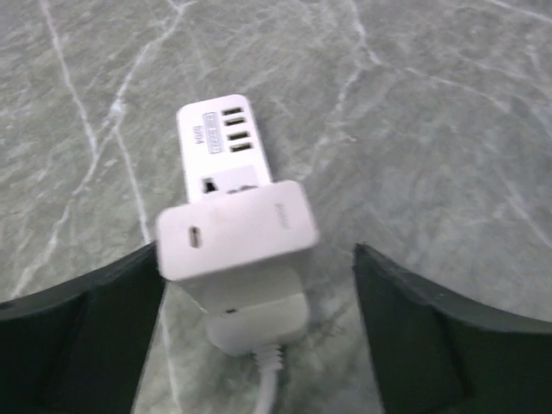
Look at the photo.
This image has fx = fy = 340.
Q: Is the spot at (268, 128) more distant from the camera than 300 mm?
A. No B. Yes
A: A.
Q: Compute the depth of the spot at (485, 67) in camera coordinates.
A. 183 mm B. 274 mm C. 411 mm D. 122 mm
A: B.
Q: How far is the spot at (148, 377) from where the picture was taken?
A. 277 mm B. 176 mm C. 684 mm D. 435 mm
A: B.
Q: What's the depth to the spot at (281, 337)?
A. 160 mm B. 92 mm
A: A.
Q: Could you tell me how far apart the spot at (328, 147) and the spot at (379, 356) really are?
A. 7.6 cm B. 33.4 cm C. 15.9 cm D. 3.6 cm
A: C.
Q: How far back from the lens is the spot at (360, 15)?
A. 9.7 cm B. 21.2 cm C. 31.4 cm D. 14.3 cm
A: C.
